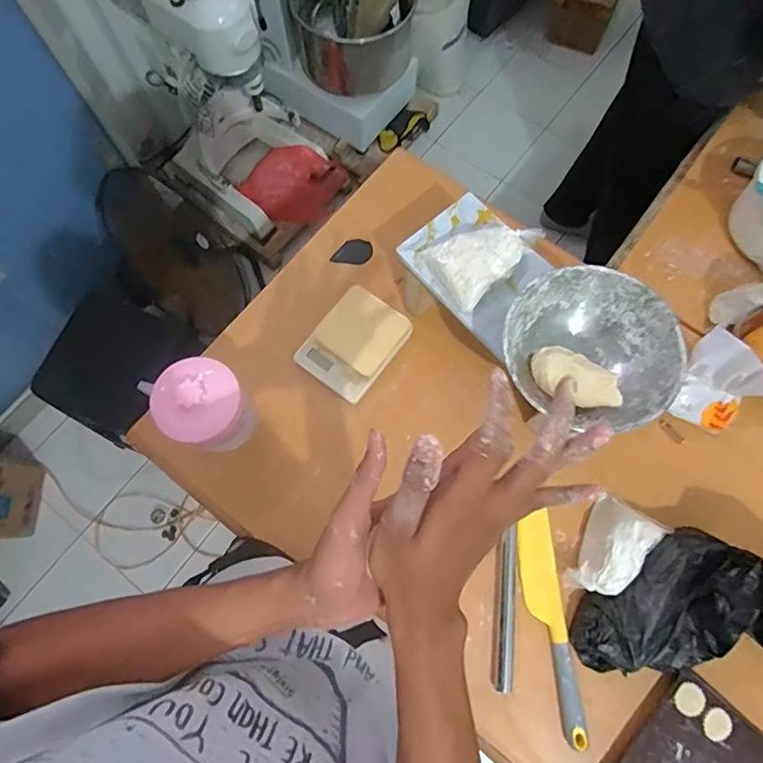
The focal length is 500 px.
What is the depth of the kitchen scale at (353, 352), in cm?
83.6
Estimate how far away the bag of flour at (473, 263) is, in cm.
72.7
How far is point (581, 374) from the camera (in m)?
0.628
